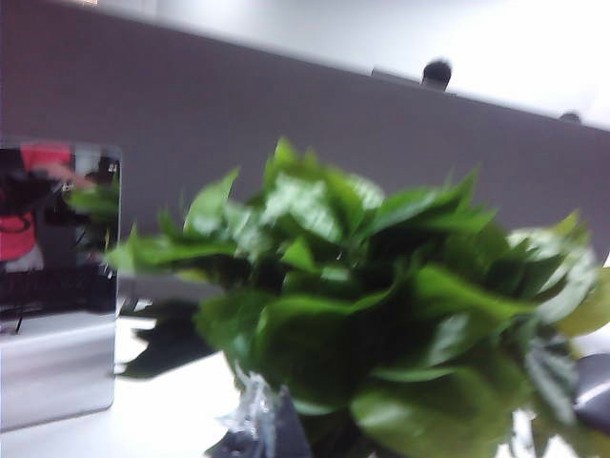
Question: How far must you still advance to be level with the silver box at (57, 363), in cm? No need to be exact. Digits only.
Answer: 21

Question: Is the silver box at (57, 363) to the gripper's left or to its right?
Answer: left

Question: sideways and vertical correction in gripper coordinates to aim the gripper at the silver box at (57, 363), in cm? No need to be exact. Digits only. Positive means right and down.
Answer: (-22, 21)

